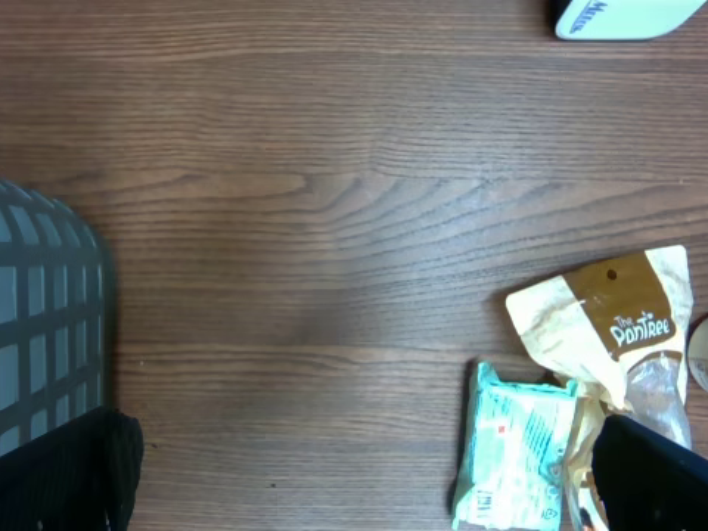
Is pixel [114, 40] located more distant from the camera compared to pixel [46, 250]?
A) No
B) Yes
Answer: B
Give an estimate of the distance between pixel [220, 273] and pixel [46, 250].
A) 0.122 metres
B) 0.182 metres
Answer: A
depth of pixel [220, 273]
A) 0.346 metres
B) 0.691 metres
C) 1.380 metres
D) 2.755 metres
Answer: A
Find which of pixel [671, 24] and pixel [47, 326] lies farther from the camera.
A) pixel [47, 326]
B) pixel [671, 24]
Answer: B
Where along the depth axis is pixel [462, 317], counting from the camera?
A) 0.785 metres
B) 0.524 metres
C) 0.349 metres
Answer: C
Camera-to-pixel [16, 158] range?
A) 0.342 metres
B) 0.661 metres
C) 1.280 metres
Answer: A
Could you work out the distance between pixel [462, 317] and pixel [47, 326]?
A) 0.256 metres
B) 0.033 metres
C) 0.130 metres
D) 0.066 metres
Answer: A
